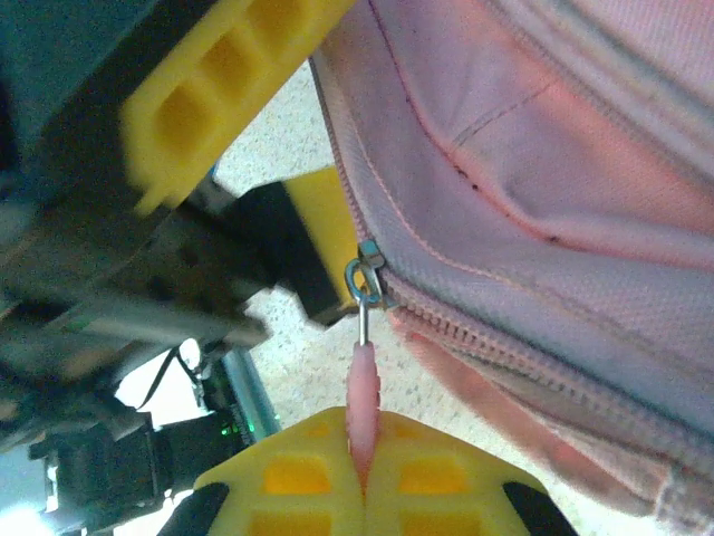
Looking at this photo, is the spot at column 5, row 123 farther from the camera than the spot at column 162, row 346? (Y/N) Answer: N
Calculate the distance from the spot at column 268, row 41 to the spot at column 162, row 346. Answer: 7.9 centimetres
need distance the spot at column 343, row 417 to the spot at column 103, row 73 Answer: 6.9 centimetres
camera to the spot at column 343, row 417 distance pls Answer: 8.6 centimetres
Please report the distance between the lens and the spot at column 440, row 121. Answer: 14.1 centimetres
